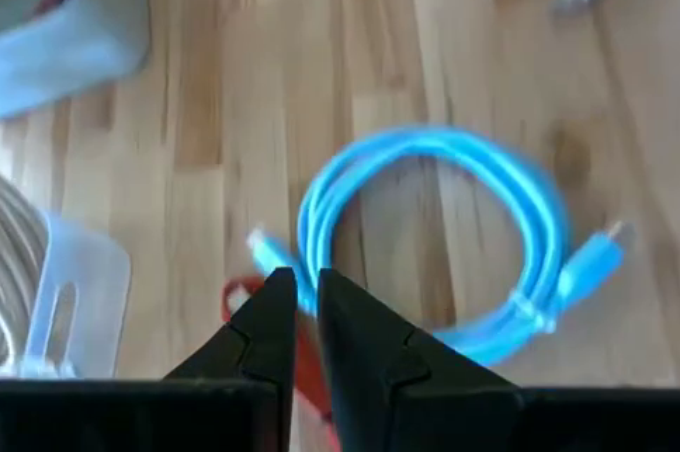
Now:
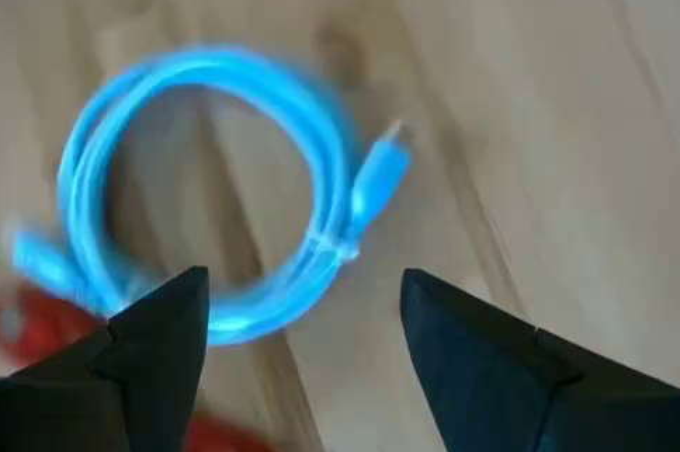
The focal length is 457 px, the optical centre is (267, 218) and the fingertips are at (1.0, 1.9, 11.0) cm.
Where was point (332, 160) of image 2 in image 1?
[547, 242]
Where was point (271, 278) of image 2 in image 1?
[464, 328]
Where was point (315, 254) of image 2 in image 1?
[513, 319]
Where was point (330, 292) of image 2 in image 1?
[518, 356]
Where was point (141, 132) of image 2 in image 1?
[376, 188]
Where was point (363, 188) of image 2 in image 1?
[573, 273]
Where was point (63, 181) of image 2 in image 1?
[305, 212]
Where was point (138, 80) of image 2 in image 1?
[383, 145]
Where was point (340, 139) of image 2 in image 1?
[558, 226]
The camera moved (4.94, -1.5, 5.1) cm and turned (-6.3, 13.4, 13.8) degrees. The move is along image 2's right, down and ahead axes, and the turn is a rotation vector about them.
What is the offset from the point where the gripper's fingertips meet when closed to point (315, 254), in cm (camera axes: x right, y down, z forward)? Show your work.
In image 1: (513, 319)
Lens distortion: small
Without the rotation = (513, 319) rotated by (6.3, -13.4, -13.8) degrees = (397, 218)
Parallax in x = 397 - 315 = 82 px
Pixels from centre = 397 - 267 = 130 px
Depth = (focal length · move right - pixels from centre · move ahead) / parallax = (457 · 4.94 - 130 · 5.1) / 82 = (2257.58 - 663) / 82 = 1594.58 / 82 = 19.4 cm
Right of the camera = (x - centre x) · depth / focal length = (315 - 267) · 19.4 / 457 = 2.0 cm
Down from the camera = (y - centre y) · depth / focal length = (254 - 218) · 19.4 / 457 = 1.5 cm
From the fingertips = (right, down, depth) - fingertips = (2.0, 1.5, 19.4) - (1.0, 1.9, 11.0) = (1.0, -0.4, 8.4) cm
If I closed now, would that point be between the fingertips? no
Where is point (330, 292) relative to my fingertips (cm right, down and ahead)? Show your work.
In image 1: (518, 356)
Lens distortion: small
Without the rotation = (518, 356) rotated by (6.3, -13.4, -13.8) degrees = (406, 248)
Parallax in x = 406 - 330 = 76 px
Pixels from centre = 406 - 267 = 139 px
Depth = (focal length · move right - pixels from centre · move ahead) / parallax = (457 · 4.94 - 139 · 5.1) / 76 = (2257.58 - 708.9) / 76 = 1548.68 / 76 = 20.4 cm
Right of the camera = (x - centre x) · depth / focal length = (330 - 267) · 20.4 / 457 = 2.8 cm
Down from the camera = (y - centre y) · depth / focal length = (292 - 218) · 20.4 / 457 = 3.3 cm
From the fingertips = (right, down, depth) - fingertips = (2.8, 3.3, 20.4) - (1.0, 1.9, 11.0) = (1.8, 1.4, 9.4) cm
If I closed now, would that point be between the fingertips? no
